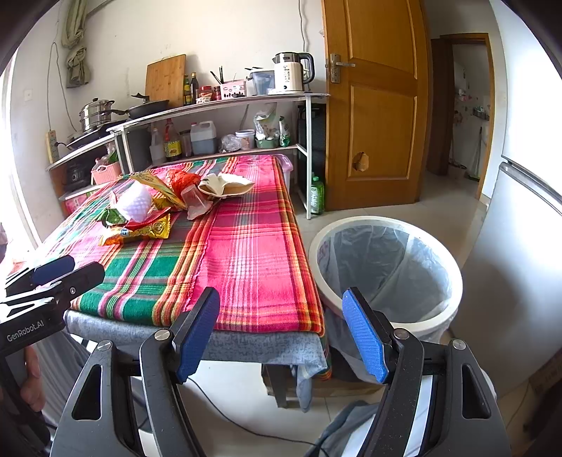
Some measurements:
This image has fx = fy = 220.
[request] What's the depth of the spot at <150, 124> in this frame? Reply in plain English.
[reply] The spot at <150, 124> has a depth from the camera of 114.3 centimetres.
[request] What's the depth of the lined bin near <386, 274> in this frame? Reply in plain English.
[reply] The lined bin near <386, 274> has a depth from the camera of 38.9 centimetres.
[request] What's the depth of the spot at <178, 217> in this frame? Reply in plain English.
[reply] The spot at <178, 217> has a depth from the camera of 32.1 centimetres.
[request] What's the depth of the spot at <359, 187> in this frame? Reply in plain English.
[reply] The spot at <359, 187> has a depth from the camera of 130.1 centimetres.
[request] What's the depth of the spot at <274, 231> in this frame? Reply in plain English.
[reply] The spot at <274, 231> has a depth from the camera of 27.2 centimetres.
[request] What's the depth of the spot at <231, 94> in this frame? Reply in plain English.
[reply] The spot at <231, 94> has a depth from the camera of 98.4 centimetres.
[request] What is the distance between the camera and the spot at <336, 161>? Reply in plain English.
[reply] From where the picture was taken, the spot at <336, 161> is about 119.3 centimetres away.
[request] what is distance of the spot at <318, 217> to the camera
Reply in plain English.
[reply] The spot at <318, 217> is at a depth of 131.0 centimetres.
